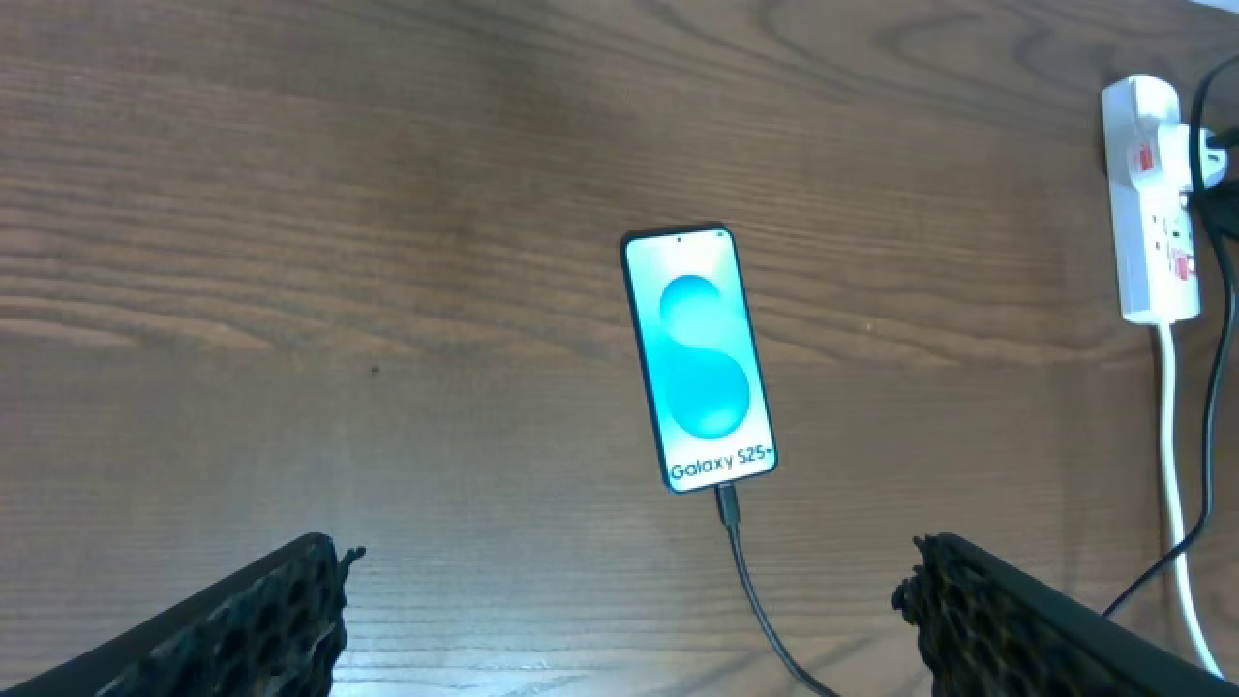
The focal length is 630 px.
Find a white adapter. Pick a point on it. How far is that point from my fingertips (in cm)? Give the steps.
Where the fingertips would meet: at (618, 571), depth ≈ 9.5 cm
White adapter: at (1143, 124), depth ≈ 50.1 cm
Ahead = object depth - fingertip depth = 50.1 - 9.5 = 40.6 cm
Right of the fingertips ≈ 41.8 cm
Down from the fingertips ≈ -21.4 cm
Distance = √(ahead² + right² + down²) = √(40.6² + 41.8² + (-21.4)²) = 62.1 cm
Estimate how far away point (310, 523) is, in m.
0.321
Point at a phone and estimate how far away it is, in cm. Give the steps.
Location: (682, 260)
Edges: (674, 229), (723, 481)
Size in the image = √((723 - 674)² + (481 - 229)²) = 257 px
Physical size ≈ 15.8 cm
Distance = focal length · physical size / size in the image = 630 · 15.8 / 257 = 38.7 cm
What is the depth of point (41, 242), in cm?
30.1
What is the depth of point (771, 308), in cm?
41.5
